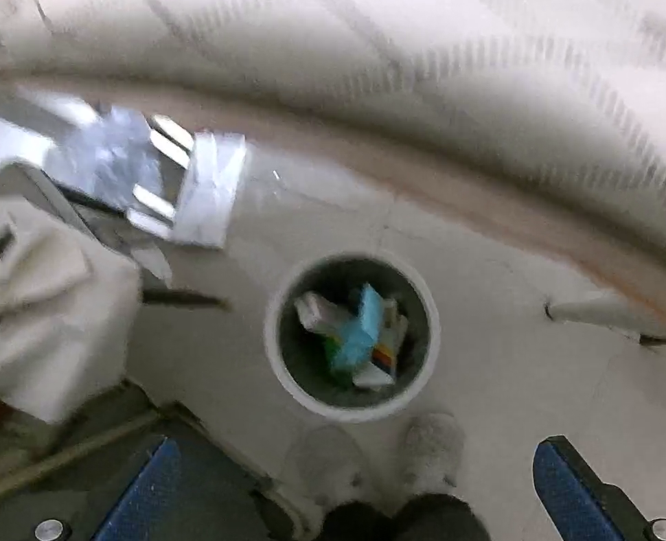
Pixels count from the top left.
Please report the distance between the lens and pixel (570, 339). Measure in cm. Roughly 77.5 cm.
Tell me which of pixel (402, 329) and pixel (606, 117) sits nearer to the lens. Pixel (606, 117).
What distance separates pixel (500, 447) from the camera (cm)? Roughly 76.9 cm.
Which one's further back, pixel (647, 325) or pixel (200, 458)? Pixel (200, 458).
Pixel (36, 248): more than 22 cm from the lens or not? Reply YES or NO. YES.
